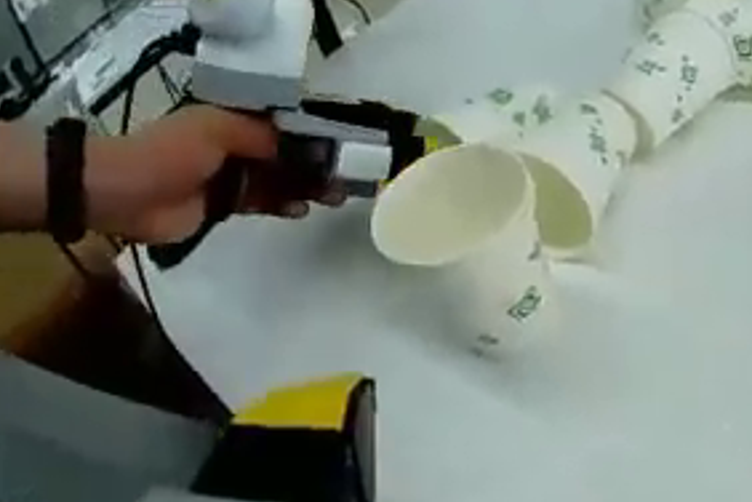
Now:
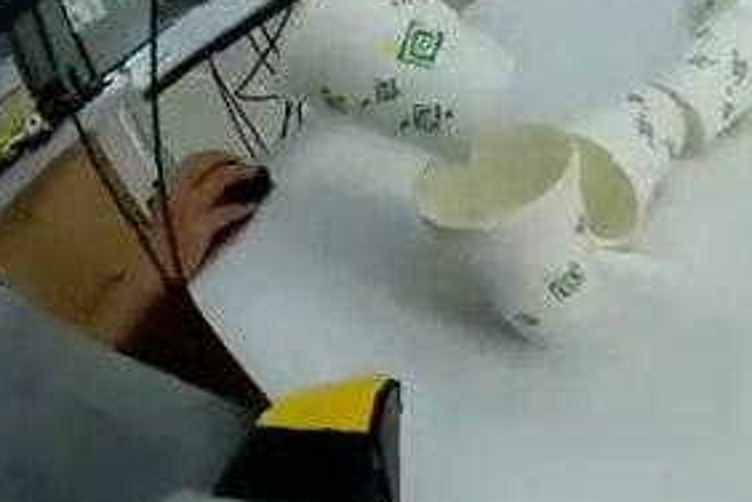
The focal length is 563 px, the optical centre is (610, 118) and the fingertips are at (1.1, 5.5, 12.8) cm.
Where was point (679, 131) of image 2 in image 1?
[629, 140]
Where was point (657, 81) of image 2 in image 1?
[607, 88]
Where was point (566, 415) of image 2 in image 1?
[531, 429]
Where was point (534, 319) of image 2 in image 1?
[494, 339]
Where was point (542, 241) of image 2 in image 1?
[498, 268]
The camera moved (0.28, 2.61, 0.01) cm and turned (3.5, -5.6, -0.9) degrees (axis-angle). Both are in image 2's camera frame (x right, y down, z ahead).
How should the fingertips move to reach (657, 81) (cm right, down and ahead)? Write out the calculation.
Match in image 1: (607, 88)
Lens distortion: small
With the camera's turn undone = (607, 88) rotated by (-3.5, 5.6, 0.9) degrees = (662, 123)
Shift in y = 123 - 81 = 42 px
Pixels from centre = 123 - 118 = 5 px
Depth = (focal length × move down - pixels from centre × move ahead) / shift = (563 × 2.61 - 5 × 0.01) / 42 = (1469.43 - 0.05) / 42 = 1469.38 / 42 = 35.0 cm
Right of the camera = (x - centre x) × depth / focal length = (657 - 610) × 35.0 / 563 = 2.9 cm
Down from the camera = (y - centre y) × depth / focal length = (81 - 118) × 35.0 / 563 = -2.3 cm
From the fingertips = (right, down, depth) - fingertips = (2.9, -2.3, 35.0) - (1.1, 5.5, 12.8) = (1.8, -7.8, 22.2) cm
Would closing now pinch that exact spot? no
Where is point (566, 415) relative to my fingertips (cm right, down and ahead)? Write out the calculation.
Match in image 1: (531, 429)
Lens distortion: too large to triangulate
Depth by eye ≈ 22.6 cm
Right of the camera ≈ -2.0 cm
Down from the camera ≈ 13.2 cm
From the fingertips = (right, down, depth) - fingertips = (-2.0, 13.2, 22.6) - (1.1, 5.5, 12.8) = (-3.1, 7.7, 9.8) cm
Would closing now pinch that exact spot? no
